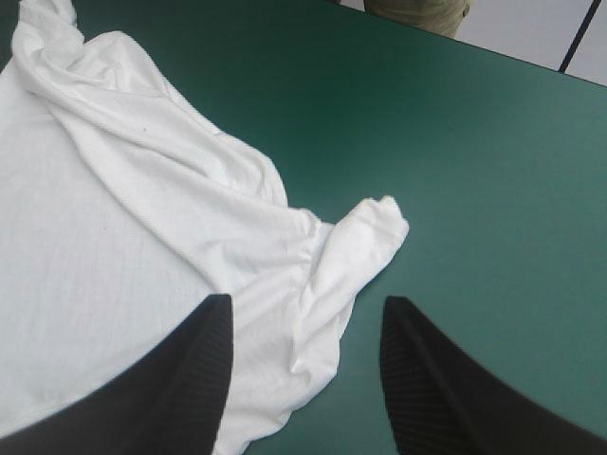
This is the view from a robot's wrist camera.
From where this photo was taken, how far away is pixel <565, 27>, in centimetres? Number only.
164.0

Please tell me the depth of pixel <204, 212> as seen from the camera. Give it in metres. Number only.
0.458

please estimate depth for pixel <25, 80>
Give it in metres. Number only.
0.520

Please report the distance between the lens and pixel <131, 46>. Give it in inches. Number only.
21.9

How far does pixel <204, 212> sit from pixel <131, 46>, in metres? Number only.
0.243

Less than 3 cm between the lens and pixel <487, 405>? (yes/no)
no

